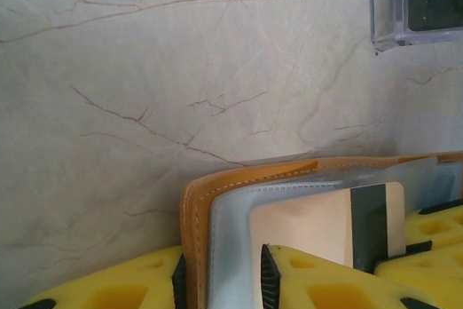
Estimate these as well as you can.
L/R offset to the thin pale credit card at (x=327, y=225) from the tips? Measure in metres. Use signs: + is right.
0.033
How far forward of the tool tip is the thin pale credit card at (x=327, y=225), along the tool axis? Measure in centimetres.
2.0
